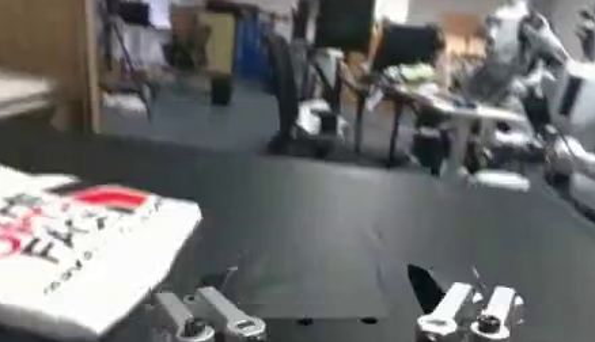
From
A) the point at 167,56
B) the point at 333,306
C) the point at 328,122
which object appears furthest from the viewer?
the point at 167,56

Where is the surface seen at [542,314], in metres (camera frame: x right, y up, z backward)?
(0.228, -0.133, -0.406)

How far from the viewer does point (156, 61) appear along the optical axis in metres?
6.837

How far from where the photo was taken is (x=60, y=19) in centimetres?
151.6

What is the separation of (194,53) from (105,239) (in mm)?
6973

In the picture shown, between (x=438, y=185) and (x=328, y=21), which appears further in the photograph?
(x=328, y=21)

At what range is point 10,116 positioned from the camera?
3.902ft

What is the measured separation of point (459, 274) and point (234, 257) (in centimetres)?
23.5

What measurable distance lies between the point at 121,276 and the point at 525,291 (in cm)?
38.2

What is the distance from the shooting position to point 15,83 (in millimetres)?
1213

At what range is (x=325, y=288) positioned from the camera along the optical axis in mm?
409

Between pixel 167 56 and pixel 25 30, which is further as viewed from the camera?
pixel 167 56

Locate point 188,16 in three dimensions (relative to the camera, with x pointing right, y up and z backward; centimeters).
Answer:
(-170.9, 240.8, -692.8)

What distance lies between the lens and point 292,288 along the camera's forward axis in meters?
0.402

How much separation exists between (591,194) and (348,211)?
1.617m

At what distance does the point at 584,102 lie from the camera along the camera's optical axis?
1784 millimetres

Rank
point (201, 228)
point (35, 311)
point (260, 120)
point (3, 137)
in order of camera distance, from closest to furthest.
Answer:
point (35, 311) → point (201, 228) → point (3, 137) → point (260, 120)

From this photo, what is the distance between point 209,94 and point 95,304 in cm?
589.3

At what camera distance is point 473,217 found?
2.047 ft

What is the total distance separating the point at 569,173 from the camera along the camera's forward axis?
1.580 meters

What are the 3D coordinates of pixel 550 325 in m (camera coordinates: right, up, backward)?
(0.227, -0.138, -0.390)

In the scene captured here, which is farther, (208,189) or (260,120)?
(260,120)

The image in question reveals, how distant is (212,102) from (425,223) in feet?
17.494
